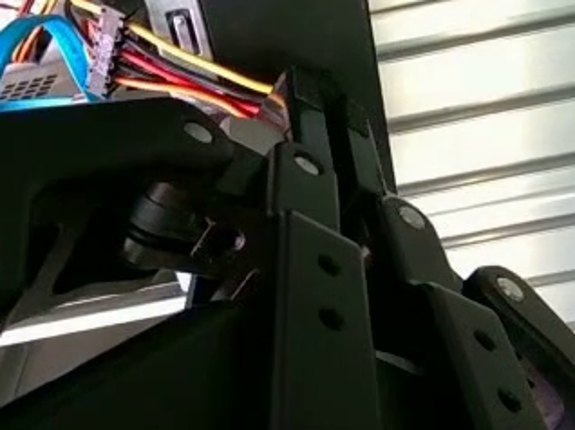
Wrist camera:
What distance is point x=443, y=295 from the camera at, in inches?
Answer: ~4.1 inches
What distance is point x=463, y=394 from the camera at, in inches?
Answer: ~3.4 inches
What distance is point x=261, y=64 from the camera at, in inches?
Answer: ~6.4 inches
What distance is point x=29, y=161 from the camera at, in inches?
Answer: ~3.4 inches
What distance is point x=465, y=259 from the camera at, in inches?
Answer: ~16.5 inches
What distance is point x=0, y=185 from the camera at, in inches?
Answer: ~3.2 inches
